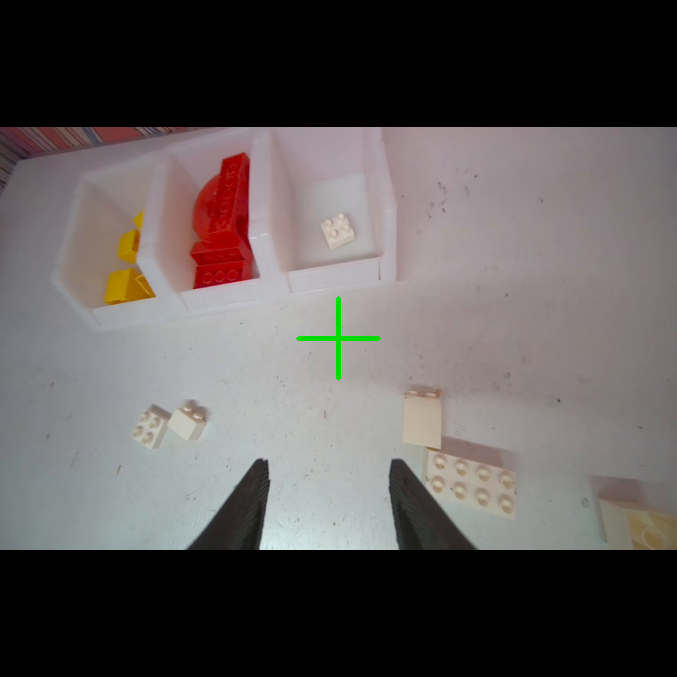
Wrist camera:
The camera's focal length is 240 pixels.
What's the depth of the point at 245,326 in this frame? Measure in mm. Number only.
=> 284
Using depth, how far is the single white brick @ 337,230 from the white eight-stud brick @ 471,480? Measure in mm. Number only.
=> 263
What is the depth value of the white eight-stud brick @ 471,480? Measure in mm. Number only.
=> 188
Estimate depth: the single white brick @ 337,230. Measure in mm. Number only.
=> 279
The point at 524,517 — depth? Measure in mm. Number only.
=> 190
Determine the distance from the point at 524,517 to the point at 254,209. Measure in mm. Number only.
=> 337
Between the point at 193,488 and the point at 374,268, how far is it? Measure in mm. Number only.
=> 281
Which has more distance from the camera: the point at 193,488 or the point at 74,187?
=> point at 74,187
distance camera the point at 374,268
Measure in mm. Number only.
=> 226
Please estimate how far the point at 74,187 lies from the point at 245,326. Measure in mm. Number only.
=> 458
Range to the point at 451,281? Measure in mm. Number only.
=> 250
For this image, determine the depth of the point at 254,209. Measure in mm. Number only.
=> 221
